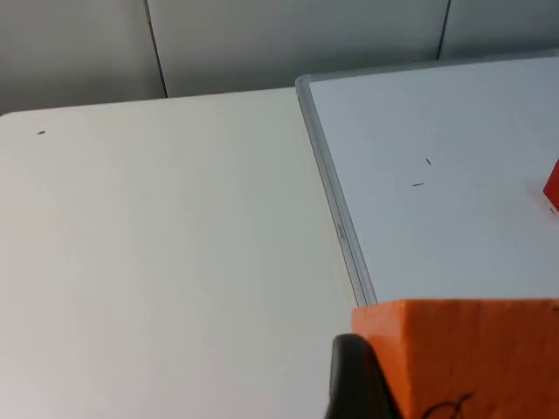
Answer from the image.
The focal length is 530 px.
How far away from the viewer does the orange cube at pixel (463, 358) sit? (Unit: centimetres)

About 9.5 cm.

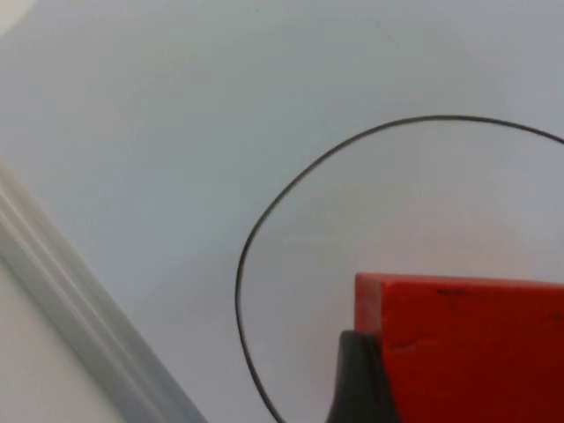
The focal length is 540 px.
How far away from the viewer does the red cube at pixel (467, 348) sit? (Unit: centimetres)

About 10.7 cm.

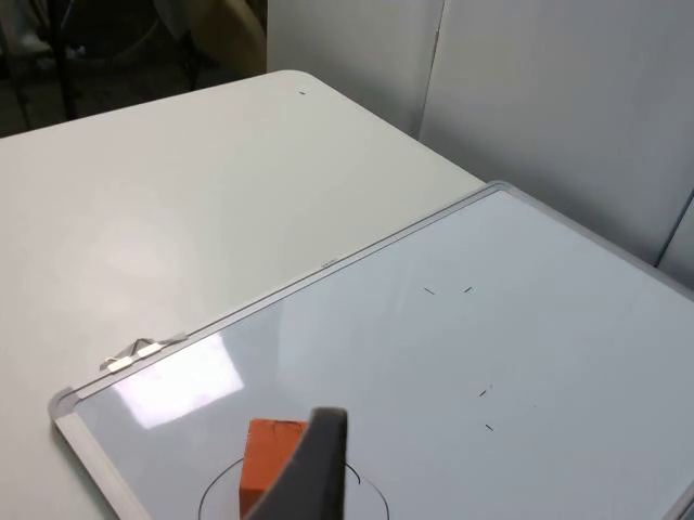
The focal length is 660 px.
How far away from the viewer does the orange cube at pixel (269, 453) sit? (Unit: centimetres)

About 39.7 cm.

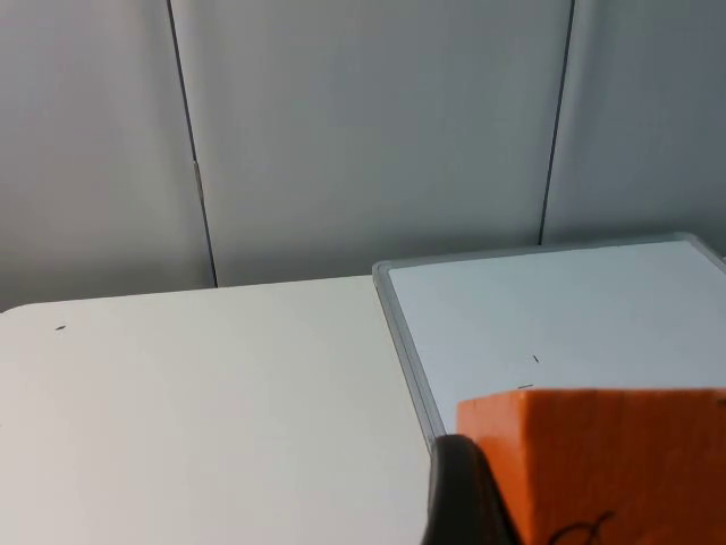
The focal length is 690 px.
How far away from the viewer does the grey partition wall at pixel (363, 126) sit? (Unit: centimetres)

About 76.8 cm.

